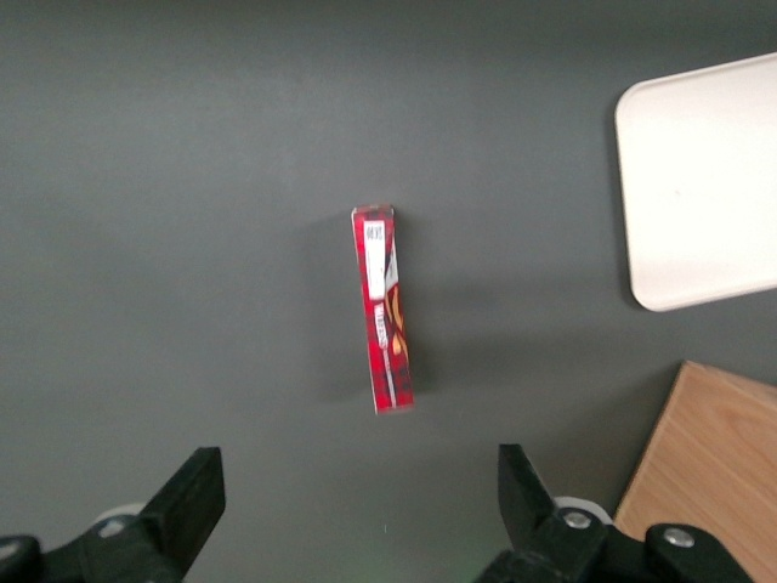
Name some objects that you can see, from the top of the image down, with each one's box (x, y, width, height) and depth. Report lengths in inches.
white tray: [616, 53, 161, 258]; 21.2 in
red box: [352, 205, 62, 208]; 17.7 in

